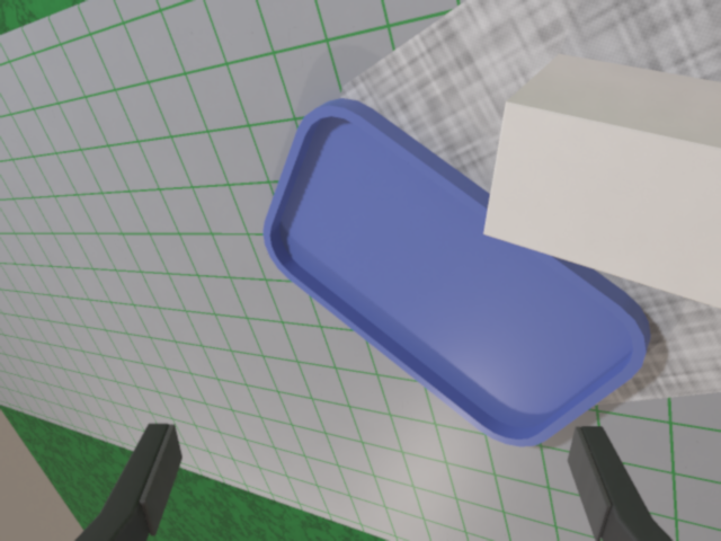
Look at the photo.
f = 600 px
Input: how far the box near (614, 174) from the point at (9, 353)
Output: 110.5cm
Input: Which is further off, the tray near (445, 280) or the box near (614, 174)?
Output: the tray
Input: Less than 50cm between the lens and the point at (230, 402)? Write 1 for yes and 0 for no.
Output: 0
